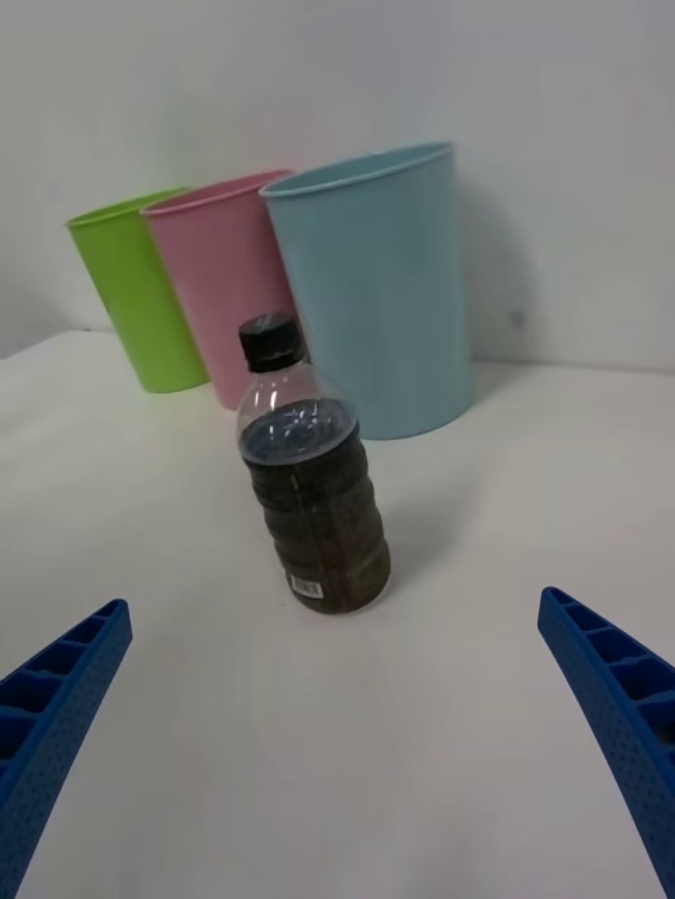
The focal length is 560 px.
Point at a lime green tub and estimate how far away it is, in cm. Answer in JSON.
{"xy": [139, 288], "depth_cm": 65.6}
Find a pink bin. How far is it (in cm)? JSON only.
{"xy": [228, 280], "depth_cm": 55.0}
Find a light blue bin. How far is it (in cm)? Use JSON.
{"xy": [378, 280], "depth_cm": 43.3}
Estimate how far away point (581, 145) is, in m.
0.447
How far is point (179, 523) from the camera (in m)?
0.475
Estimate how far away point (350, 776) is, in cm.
26.4
